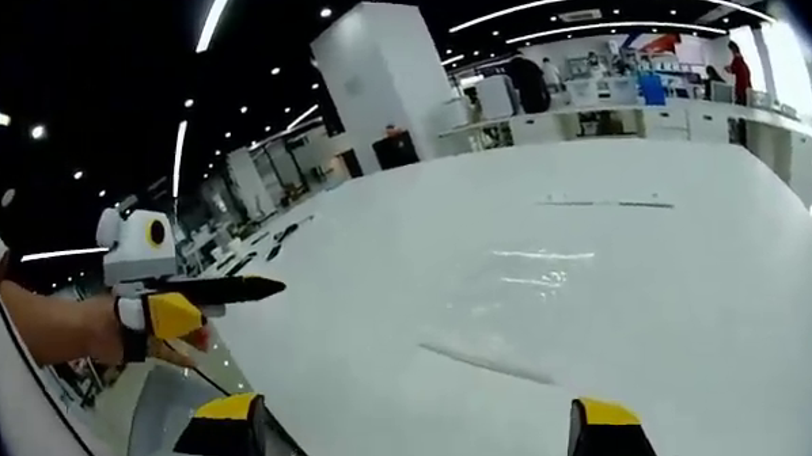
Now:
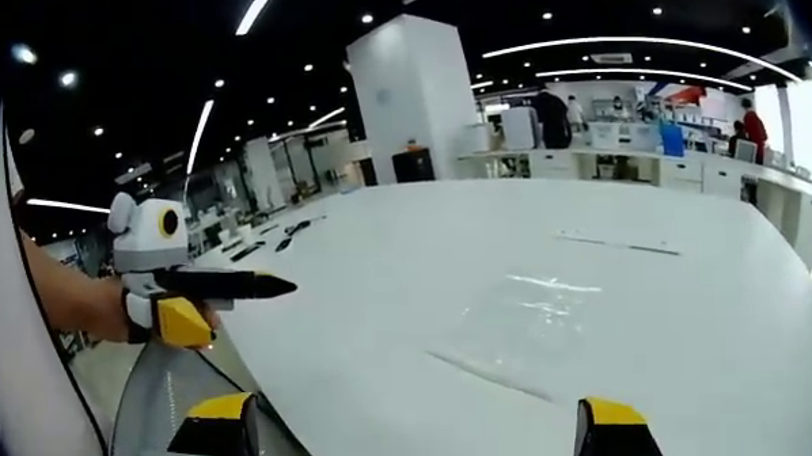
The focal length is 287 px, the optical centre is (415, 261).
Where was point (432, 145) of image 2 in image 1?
[411, 127]
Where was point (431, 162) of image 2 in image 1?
[412, 144]
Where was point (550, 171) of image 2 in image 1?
[533, 136]
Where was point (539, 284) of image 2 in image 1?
[528, 256]
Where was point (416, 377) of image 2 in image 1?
[408, 372]
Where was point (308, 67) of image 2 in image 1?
[276, 70]
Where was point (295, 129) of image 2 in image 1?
[273, 134]
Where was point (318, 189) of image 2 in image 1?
[306, 188]
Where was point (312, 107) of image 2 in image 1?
[287, 109]
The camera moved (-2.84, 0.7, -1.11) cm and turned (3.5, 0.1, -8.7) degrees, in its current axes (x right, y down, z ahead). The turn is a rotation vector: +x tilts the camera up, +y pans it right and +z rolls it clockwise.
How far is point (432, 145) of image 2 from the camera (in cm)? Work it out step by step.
Same point in image 1: (411, 127)
Lens distortion: too large to triangulate
Estimated depth ≈ 292.0 cm
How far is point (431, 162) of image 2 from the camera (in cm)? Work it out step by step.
Same point in image 1: (412, 144)
Lens distortion: small
Corrected for the turn = (412, 144) rotated by (-3.5, -0.1, 8.7) degrees = (428, 165)
Disparity in x = 428 − 431 = -3 px, too small to triangulate
Estimated depth ≈ 299.9 cm
